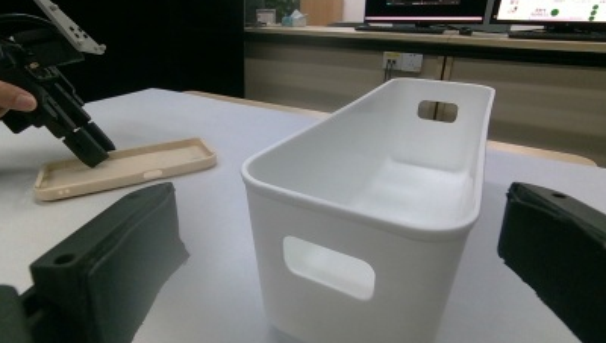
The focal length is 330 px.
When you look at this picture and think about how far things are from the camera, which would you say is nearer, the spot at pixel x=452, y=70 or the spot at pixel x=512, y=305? The spot at pixel x=512, y=305
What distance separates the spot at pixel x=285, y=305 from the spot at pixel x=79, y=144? Approximately 31.2 centimeters
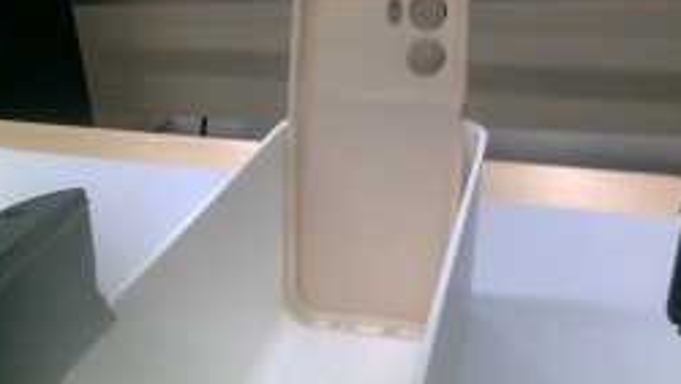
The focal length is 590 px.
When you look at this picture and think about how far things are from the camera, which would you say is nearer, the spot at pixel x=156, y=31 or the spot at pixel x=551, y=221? The spot at pixel x=551, y=221
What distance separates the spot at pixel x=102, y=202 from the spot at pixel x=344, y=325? Approximately 22.4 centimeters
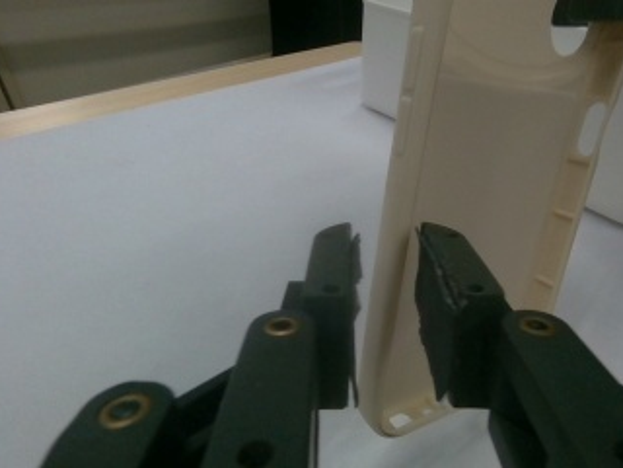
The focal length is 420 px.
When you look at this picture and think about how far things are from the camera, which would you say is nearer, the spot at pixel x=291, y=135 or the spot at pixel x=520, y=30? The spot at pixel x=520, y=30
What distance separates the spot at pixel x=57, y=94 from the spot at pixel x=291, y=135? Approximately 131.3 centimeters
